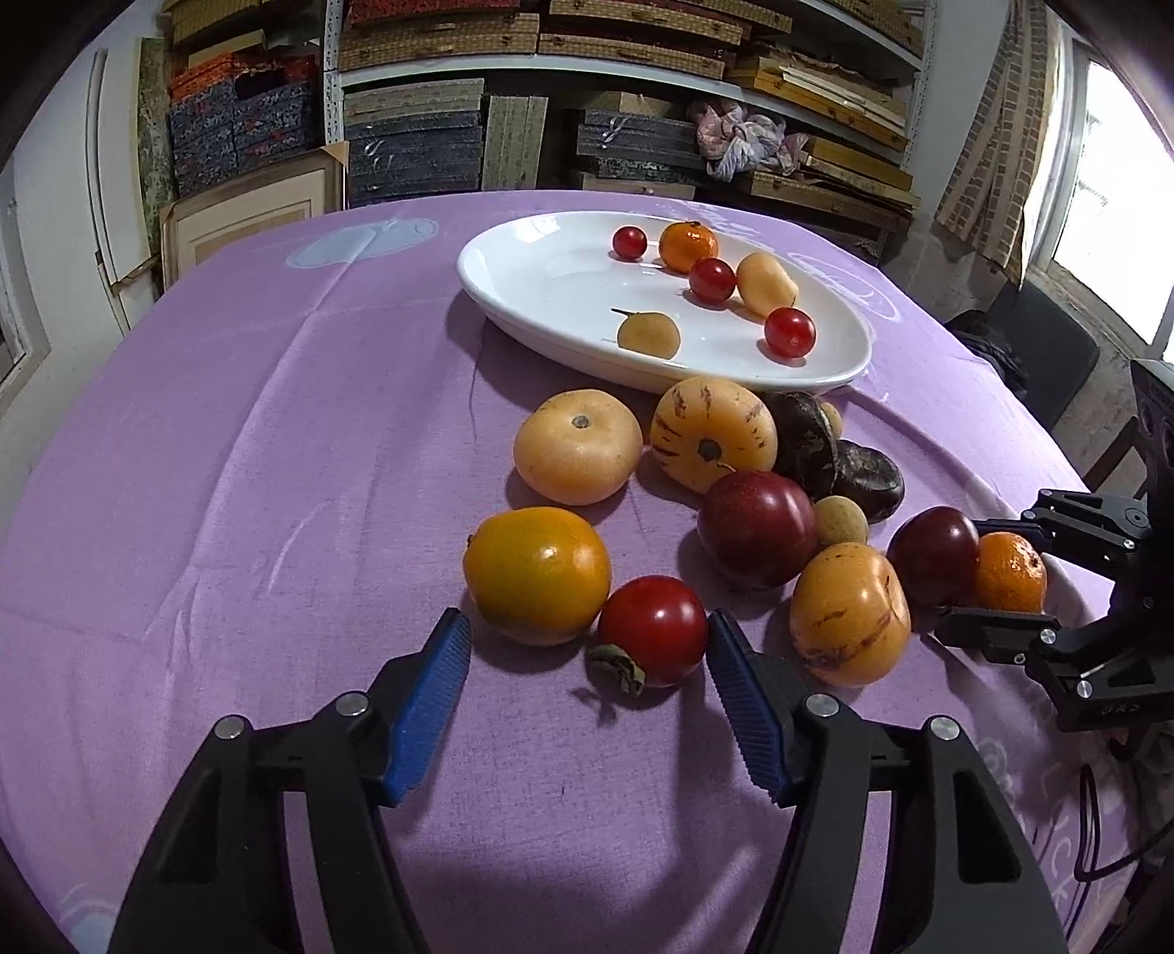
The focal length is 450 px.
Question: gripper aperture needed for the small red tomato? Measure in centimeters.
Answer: about 3.0 cm

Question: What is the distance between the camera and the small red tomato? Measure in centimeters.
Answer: about 10.9 cm

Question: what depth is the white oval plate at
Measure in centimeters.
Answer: about 26.3 cm

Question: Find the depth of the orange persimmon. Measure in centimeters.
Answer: about 11.0 cm

